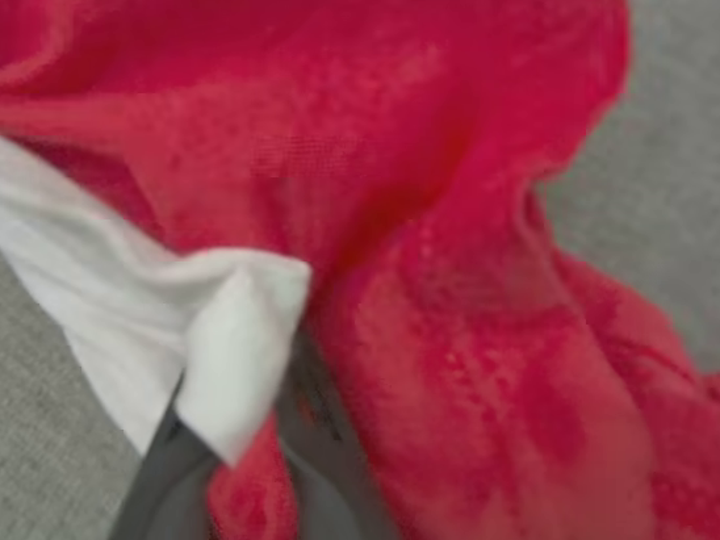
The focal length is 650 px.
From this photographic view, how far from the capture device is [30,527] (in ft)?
0.344

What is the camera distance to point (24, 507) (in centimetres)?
10.6

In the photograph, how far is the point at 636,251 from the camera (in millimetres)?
135

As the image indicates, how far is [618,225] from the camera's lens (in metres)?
0.136

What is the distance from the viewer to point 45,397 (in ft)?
0.365

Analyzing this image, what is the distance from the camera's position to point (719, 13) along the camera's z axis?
15.7 cm
